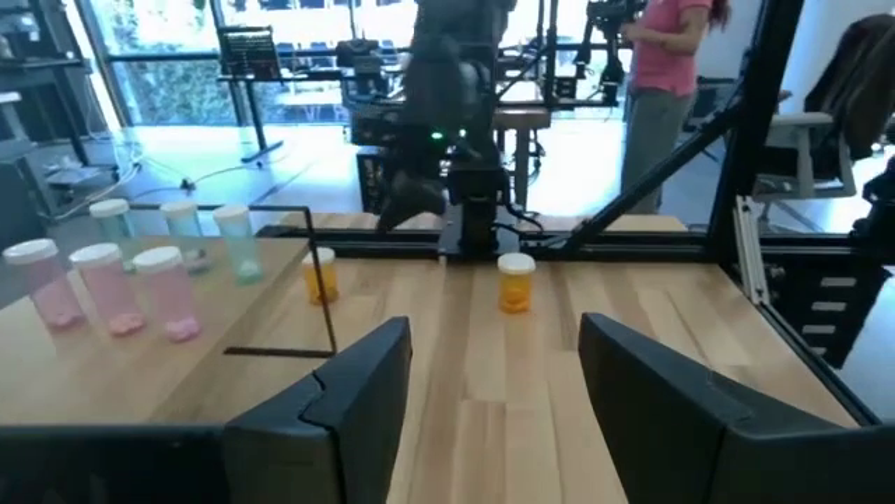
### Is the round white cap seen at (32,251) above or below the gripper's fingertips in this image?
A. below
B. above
B.

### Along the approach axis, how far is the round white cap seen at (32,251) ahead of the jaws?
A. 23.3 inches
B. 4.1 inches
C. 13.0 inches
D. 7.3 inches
D.

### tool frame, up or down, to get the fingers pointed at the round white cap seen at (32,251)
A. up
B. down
B.

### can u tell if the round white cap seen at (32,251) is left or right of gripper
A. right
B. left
B.

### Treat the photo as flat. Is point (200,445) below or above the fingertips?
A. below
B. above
A.

